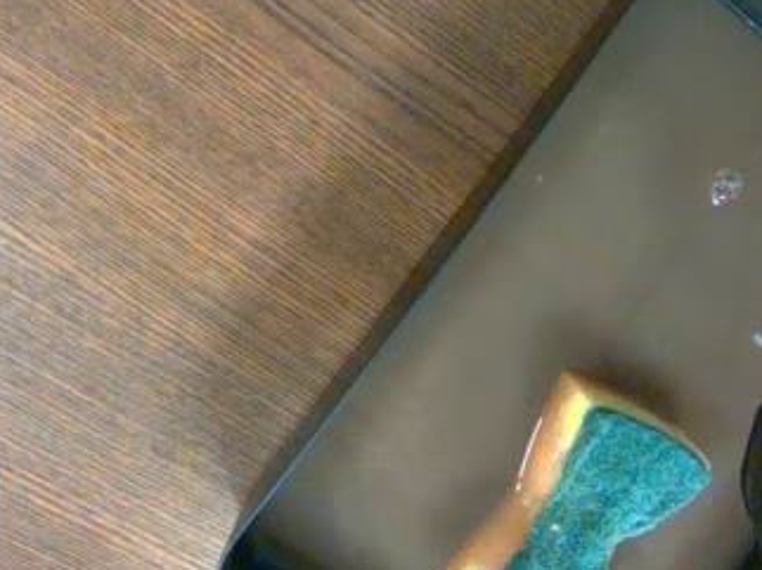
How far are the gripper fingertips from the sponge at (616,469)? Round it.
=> That's about 19 centimeters.
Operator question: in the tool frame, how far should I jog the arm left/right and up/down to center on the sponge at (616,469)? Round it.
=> Go 8 centimeters right and 12 centimeters down.
